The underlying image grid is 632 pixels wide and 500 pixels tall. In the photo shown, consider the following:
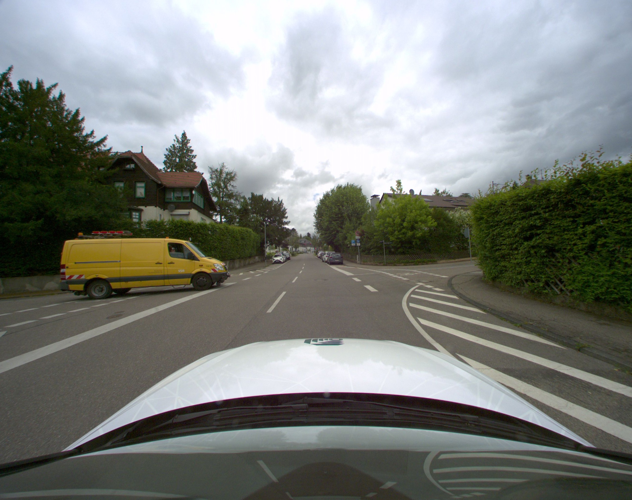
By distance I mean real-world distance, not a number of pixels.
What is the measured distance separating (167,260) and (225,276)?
2403 millimetres

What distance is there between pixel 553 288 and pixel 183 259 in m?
12.3

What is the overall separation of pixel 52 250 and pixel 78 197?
13.7 ft

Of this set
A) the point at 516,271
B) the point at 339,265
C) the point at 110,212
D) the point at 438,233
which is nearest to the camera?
the point at 516,271

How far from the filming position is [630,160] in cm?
404

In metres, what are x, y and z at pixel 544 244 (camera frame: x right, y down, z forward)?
(5.30, -0.08, 5.58)

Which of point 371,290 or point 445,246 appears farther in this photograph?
point 445,246

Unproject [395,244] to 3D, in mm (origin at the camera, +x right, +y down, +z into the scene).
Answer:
(7741, -375, 24359)

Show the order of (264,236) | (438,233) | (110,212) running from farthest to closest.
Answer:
(264,236) → (438,233) → (110,212)

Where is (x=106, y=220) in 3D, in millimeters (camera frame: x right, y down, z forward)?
(-15459, -1987, 17102)

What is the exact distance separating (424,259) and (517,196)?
1783 cm

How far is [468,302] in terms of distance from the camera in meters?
6.45

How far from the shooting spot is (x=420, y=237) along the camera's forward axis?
23.8 m

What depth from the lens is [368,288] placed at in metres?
9.18

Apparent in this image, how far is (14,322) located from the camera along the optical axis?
20.1 ft

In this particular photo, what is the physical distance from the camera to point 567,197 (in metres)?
4.99

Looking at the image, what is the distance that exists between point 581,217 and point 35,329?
1203 cm

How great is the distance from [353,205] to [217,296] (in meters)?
36.4

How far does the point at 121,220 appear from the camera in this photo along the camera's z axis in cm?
1860

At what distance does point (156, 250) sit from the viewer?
9850 millimetres

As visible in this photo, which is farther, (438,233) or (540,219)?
(438,233)

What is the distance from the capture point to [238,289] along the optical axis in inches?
403

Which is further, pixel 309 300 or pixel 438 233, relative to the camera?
pixel 438 233
